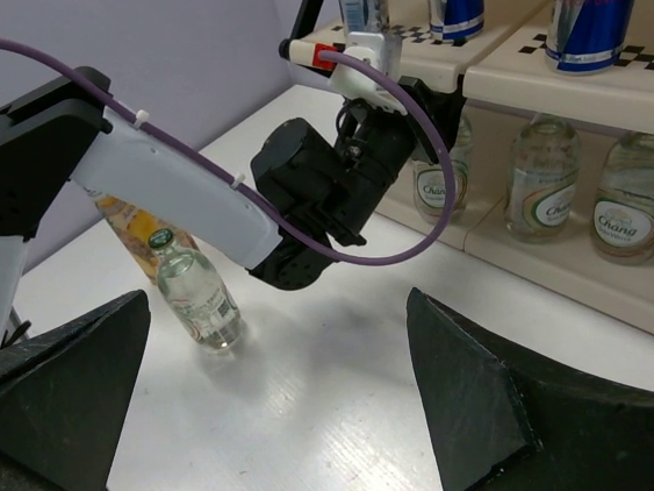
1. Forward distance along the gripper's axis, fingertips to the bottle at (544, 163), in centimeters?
Around 25.7cm.
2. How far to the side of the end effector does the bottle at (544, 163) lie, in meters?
Right: 0.243m.
